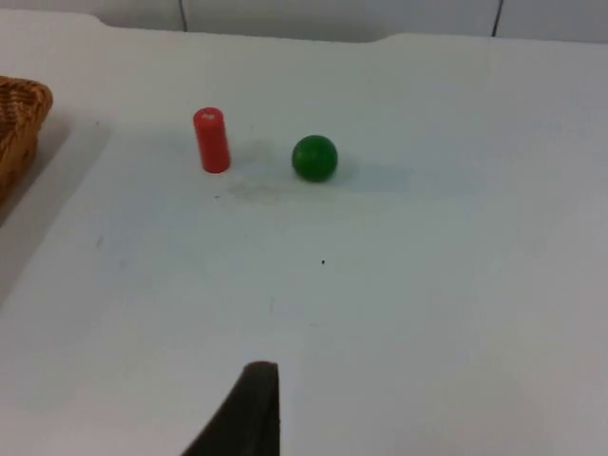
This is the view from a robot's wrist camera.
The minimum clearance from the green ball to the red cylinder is 64 mm.
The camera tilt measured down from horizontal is 48°.
